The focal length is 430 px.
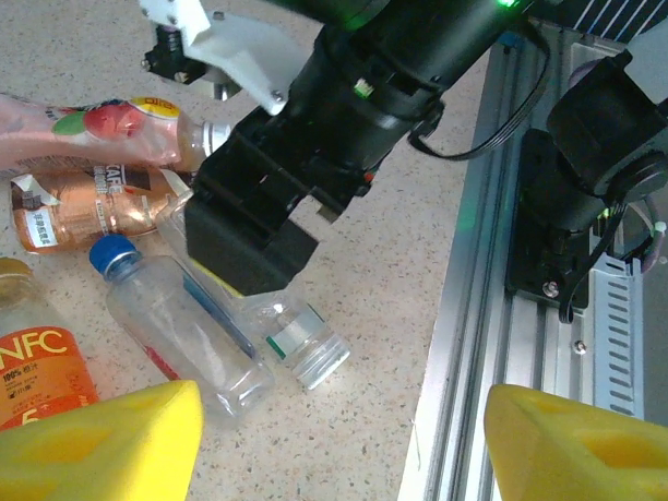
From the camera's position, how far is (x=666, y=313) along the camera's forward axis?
1.223ft

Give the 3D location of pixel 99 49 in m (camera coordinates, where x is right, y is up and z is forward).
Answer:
(-0.252, 0.216, 0.453)

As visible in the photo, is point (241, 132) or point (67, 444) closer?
point (67, 444)

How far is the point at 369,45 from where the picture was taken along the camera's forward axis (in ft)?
0.52

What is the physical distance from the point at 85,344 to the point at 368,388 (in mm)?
209

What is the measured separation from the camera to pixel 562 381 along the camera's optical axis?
32.9 centimetres

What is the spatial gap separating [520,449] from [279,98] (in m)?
0.16

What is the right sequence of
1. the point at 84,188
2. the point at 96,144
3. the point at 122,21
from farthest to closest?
the point at 122,21
the point at 96,144
the point at 84,188

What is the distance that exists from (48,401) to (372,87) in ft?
0.78

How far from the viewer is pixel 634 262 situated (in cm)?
39.1

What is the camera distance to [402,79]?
0.16 m

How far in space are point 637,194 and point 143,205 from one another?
35.6 cm

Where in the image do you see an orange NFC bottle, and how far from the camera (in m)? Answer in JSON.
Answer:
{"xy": [31, 361], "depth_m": 0.244}

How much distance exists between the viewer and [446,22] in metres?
0.14

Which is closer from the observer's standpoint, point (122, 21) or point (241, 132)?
point (241, 132)

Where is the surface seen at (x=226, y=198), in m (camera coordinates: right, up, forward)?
(-0.047, 0.023, 0.184)

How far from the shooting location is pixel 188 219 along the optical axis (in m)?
0.19

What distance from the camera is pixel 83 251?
0.34m
